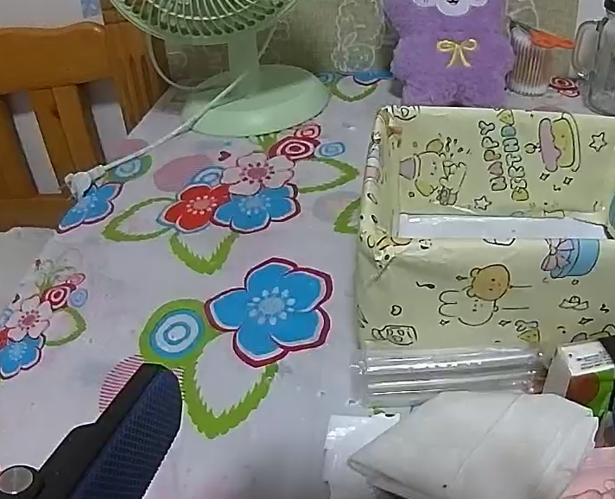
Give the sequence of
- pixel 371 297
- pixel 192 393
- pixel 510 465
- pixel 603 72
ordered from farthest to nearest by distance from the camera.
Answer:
pixel 603 72 → pixel 192 393 → pixel 371 297 → pixel 510 465

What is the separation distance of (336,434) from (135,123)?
59.8 centimetres

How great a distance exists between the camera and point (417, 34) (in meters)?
0.54

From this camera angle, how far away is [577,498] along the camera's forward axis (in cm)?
19.9

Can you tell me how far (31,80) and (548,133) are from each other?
720mm

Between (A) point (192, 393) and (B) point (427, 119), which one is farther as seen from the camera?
(B) point (427, 119)

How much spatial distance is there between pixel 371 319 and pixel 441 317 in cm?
3.6

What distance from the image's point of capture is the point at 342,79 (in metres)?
0.67

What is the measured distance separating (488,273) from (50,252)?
366mm

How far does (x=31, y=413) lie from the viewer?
0.30 meters

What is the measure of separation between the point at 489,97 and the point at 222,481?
0.48 m

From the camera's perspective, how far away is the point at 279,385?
1.014ft

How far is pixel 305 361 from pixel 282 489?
0.09 metres

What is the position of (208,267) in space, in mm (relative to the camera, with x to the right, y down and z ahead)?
(-75, 14, 397)

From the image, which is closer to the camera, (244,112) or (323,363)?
(323,363)

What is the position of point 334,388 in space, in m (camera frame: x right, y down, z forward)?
(0.014, 0.081, 0.303)

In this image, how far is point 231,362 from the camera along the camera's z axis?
1.068 ft

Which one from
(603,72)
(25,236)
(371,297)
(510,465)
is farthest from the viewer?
(25,236)

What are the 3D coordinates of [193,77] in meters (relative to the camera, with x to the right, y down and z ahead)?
(-0.168, -0.242, 0.723)

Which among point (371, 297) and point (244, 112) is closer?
point (371, 297)

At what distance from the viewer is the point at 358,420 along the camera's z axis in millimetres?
258

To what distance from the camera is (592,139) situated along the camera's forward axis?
340mm

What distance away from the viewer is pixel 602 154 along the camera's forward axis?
1.129 feet
